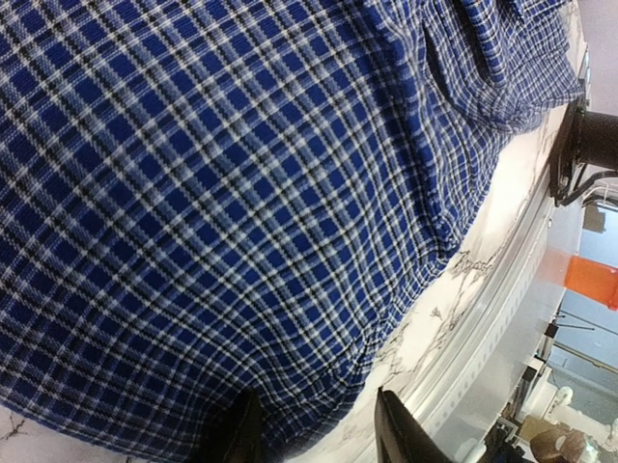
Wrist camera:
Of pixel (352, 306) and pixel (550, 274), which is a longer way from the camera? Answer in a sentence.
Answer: Pixel (550, 274) is deeper.
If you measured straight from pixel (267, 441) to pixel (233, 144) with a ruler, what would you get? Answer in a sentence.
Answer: The distance is about 9.3 cm.
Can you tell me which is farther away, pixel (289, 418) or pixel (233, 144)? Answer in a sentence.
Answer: I think pixel (289, 418).
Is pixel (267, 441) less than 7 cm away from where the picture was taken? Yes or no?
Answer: No
